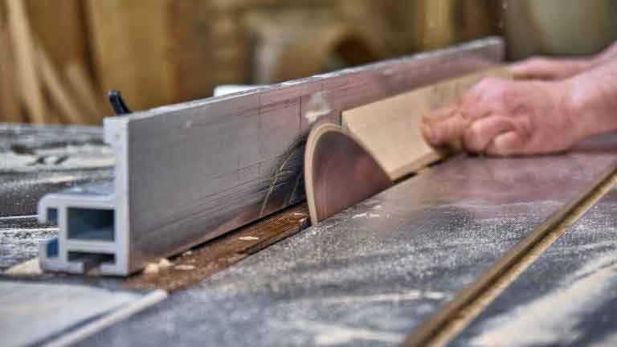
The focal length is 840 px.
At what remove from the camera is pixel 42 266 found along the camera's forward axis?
1157mm

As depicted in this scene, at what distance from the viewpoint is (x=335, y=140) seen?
5.08 feet

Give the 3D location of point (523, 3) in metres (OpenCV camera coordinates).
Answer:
(0.86, -0.68, 3.35)

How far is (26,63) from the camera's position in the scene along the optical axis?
3963 mm

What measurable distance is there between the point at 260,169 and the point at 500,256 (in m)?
0.44

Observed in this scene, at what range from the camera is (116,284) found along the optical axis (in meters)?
1.10

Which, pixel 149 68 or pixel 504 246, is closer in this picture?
pixel 504 246

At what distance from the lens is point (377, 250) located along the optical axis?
1.22 metres

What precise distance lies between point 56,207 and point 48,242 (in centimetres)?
5

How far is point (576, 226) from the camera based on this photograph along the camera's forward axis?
53.6 inches

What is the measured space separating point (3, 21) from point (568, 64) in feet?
8.89

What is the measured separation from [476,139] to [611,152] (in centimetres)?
35

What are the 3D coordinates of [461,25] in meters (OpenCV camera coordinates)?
(0.62, -0.60, 3.37)

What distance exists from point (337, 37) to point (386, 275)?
4.71 metres

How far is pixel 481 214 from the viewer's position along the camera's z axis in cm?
145

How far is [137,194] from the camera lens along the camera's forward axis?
113 centimetres

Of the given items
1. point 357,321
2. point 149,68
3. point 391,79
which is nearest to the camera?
point 357,321

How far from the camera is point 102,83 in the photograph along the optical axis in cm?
462

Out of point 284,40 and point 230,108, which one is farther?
point 284,40

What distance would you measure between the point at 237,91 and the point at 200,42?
13.0 feet

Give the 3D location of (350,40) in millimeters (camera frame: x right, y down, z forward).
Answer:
(295, -931, 5852)

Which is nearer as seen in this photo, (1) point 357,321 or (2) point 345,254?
(1) point 357,321

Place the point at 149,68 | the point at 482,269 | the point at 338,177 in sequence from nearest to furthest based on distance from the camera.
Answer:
1. the point at 482,269
2. the point at 338,177
3. the point at 149,68
